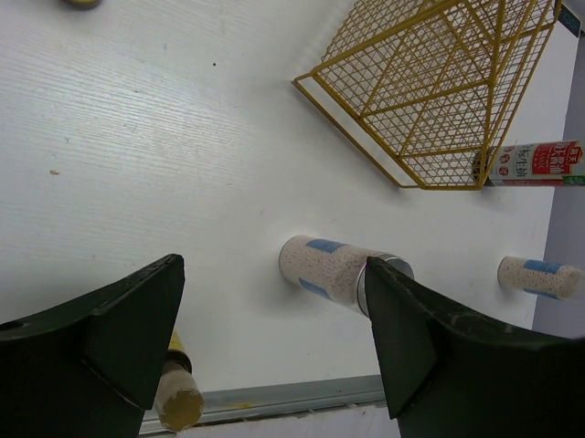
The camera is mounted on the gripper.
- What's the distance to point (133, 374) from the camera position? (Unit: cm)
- Approximately 10.3 centimeters.
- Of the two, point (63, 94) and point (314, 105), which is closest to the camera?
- Point (63, 94).
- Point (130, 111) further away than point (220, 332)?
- No.
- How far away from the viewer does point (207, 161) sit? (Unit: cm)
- Approximately 36.8 centimeters.
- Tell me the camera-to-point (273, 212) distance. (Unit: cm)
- Approximately 41.1 centimeters.
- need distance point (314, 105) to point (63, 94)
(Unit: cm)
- Approximately 25.7 centimeters.
